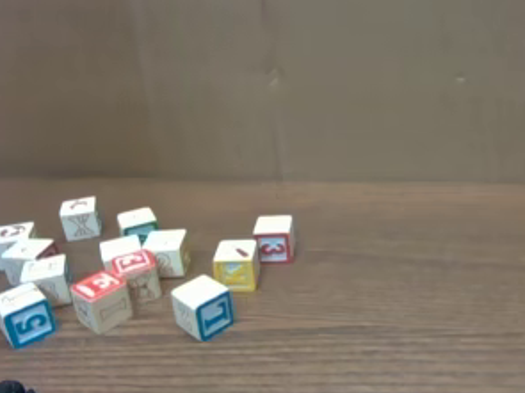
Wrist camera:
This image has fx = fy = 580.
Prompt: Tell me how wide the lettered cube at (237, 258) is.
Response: Roughly 3.4 cm

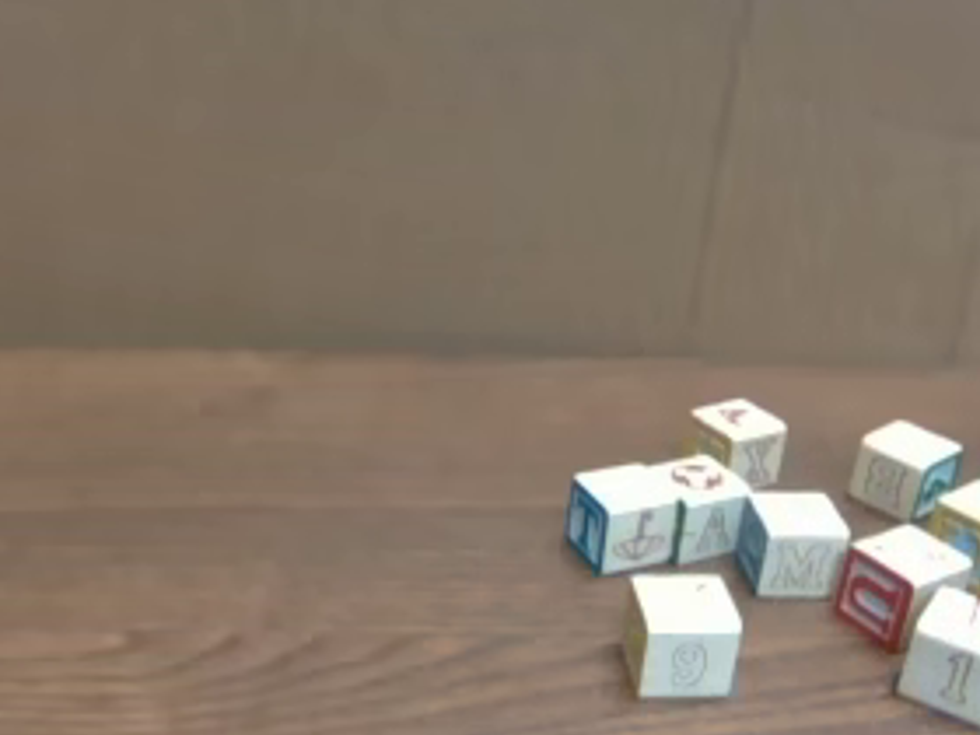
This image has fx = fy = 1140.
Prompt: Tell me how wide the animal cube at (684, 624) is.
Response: Roughly 3.5 cm

